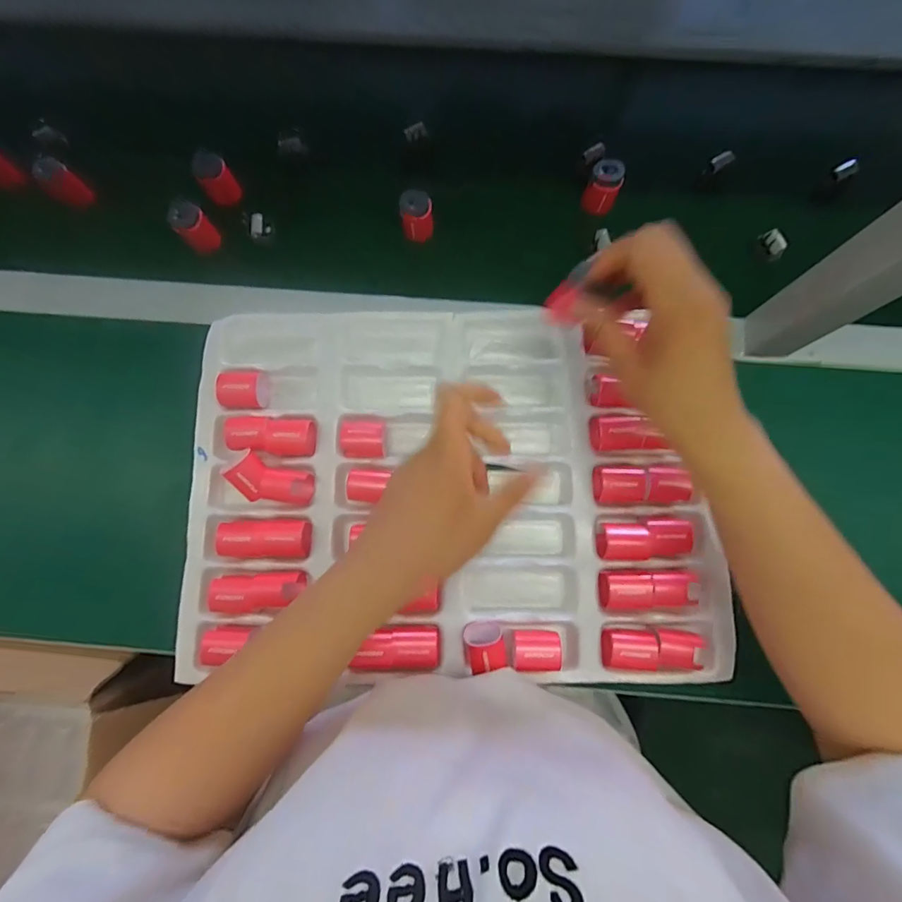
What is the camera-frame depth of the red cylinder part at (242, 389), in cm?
40.5
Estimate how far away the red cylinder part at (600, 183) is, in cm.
44.1
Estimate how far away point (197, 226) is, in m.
0.425
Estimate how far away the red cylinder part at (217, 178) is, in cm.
45.5
